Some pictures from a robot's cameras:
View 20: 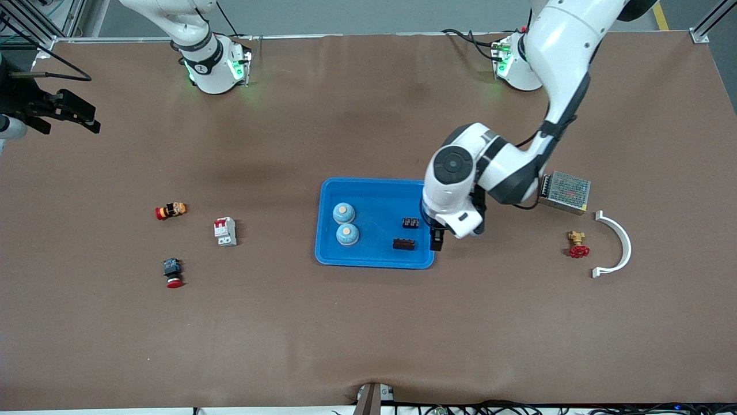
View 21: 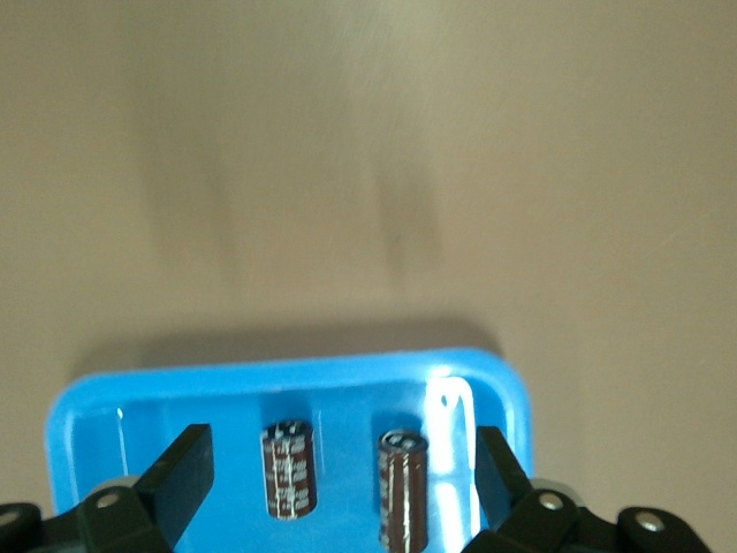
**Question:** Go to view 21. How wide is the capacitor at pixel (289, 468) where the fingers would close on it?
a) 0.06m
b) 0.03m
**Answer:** b

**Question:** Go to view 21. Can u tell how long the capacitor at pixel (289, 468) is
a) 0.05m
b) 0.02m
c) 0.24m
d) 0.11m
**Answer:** a

